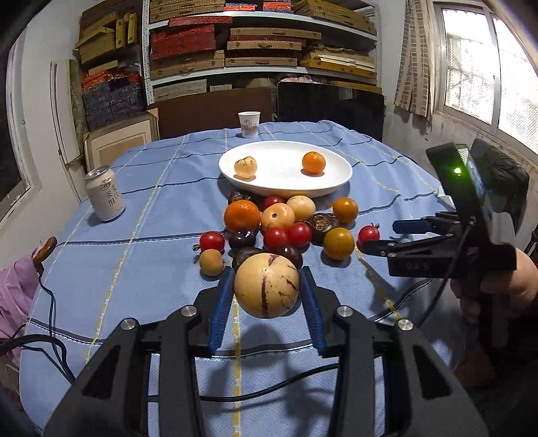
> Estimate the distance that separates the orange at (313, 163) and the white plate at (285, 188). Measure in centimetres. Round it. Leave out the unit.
13
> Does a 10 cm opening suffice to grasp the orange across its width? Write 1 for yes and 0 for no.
1
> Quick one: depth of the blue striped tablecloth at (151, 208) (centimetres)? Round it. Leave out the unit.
33
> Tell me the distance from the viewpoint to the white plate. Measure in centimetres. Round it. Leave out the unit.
29
